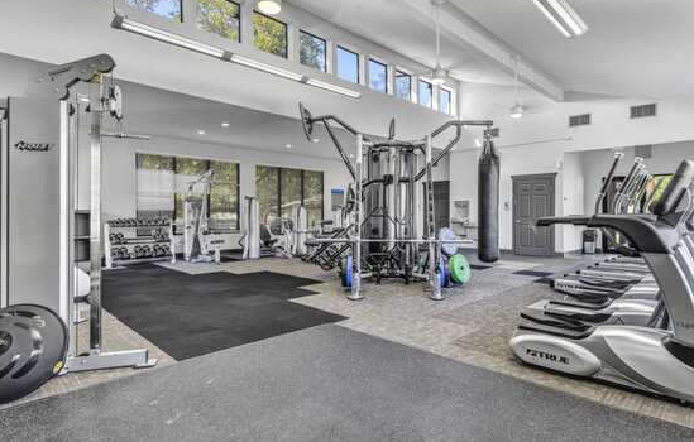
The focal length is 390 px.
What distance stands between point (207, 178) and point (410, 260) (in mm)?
5690

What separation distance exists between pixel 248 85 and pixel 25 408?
5.70m

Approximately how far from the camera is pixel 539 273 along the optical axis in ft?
23.9

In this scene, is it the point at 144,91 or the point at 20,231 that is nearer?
the point at 20,231

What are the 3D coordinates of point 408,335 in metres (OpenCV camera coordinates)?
(0.57, 1.04, 3.57)

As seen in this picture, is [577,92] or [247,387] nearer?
[247,387]

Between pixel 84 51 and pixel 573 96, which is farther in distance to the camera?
pixel 573 96

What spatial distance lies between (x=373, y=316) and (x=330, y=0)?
598 cm

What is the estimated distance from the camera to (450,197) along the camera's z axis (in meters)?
12.6

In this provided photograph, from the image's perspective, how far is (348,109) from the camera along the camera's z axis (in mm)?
8613

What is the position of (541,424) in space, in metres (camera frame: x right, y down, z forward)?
(1.01, 1.06, 2.03)

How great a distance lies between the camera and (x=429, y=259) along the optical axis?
19.0ft

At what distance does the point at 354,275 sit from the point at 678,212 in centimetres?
337

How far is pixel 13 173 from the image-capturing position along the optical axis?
2.72 m

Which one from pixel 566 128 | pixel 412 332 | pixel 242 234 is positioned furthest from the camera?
pixel 242 234

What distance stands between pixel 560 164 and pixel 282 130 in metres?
7.12

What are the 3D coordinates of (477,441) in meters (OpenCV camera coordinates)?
(0.63, 1.07, 1.90)

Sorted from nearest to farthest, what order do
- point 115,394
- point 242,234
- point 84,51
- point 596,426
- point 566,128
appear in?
1. point 596,426
2. point 115,394
3. point 84,51
4. point 566,128
5. point 242,234

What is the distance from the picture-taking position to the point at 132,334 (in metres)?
3.75

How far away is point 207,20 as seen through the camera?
672cm

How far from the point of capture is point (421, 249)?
7938mm

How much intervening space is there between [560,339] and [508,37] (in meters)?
5.13

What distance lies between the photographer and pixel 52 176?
2.80 meters
